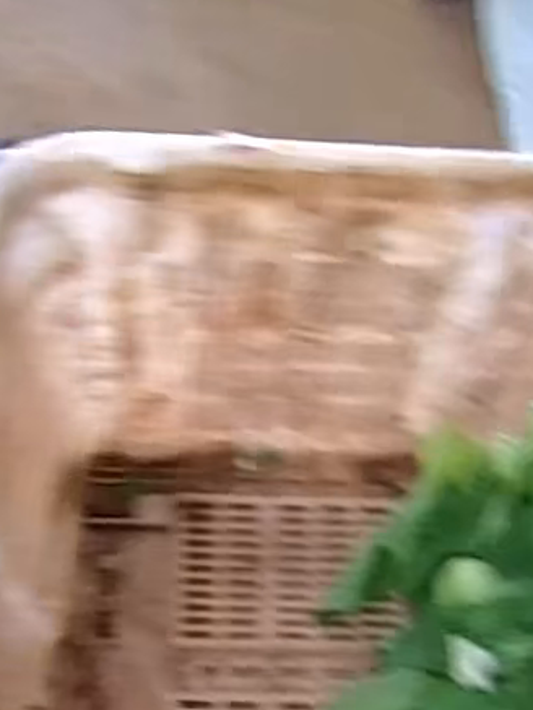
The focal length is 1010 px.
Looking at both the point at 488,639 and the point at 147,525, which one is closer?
the point at 488,639

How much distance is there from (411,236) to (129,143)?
193 millimetres

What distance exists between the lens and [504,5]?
1117mm

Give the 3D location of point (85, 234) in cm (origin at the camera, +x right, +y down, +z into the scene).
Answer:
(-11.5, -7.6, 64.6)

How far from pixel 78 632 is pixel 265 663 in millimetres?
148

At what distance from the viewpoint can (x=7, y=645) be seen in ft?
2.207

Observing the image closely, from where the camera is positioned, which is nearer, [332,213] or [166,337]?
[332,213]

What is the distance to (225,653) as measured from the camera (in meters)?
0.793

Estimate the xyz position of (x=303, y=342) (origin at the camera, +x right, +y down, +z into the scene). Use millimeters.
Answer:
(28, -10, 765)

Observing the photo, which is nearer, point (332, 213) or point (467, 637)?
point (332, 213)

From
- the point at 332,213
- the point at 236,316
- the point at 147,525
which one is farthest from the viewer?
the point at 147,525

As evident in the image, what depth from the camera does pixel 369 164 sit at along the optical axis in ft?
2.006

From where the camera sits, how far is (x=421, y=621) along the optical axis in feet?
2.571

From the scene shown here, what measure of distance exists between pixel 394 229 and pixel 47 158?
22.3 centimetres

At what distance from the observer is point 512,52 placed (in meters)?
1.123

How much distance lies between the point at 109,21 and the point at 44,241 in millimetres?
616

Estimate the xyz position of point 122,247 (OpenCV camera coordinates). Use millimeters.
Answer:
(-92, -68, 649)

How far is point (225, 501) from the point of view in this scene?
2.799ft

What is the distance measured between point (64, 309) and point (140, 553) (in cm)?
23.8

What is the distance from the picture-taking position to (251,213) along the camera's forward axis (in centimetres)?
64.7

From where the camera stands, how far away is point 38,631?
0.711 m

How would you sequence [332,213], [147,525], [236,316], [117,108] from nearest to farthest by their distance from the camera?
[332,213] → [236,316] → [147,525] → [117,108]

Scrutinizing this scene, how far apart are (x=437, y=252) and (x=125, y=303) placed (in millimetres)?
217
